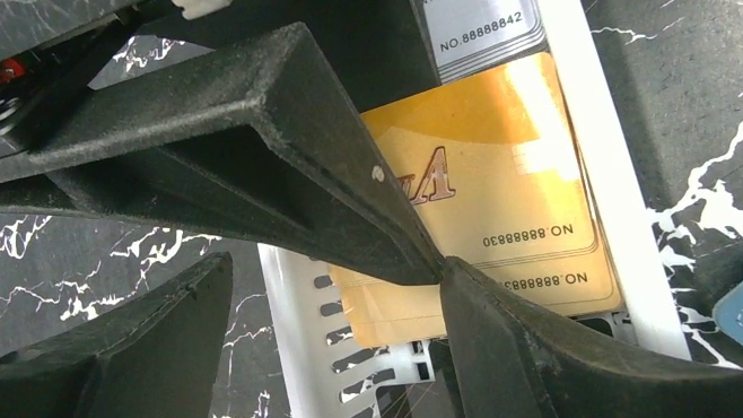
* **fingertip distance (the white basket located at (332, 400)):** 4.6 cm
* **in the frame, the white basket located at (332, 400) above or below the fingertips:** below
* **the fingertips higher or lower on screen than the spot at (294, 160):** lower
